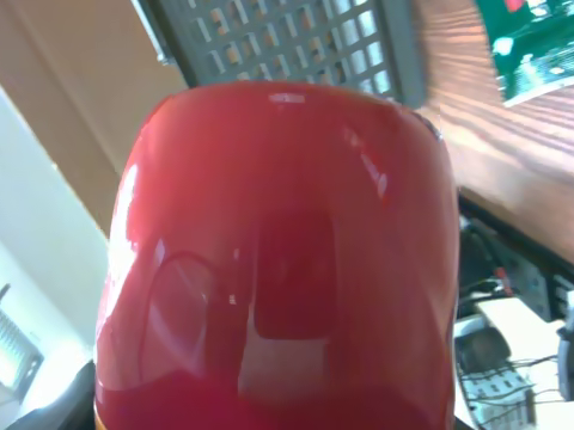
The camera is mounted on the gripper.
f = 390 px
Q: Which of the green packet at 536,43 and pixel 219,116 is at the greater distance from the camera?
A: Of the green packet at 536,43 and pixel 219,116, the one with the larger depth is the green packet at 536,43.
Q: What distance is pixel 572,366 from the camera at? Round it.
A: Pixel 572,366 lies at roughly 15 inches from the camera.
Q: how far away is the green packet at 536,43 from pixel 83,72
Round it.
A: The 3D distance between pixel 83,72 and the green packet at 536,43 comes to 36 inches.
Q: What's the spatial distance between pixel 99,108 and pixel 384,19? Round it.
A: The segment joining pixel 99,108 and pixel 384,19 has a length of 29 inches.
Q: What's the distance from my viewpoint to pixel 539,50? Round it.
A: By my estimate, pixel 539,50 is 11 inches from the camera.
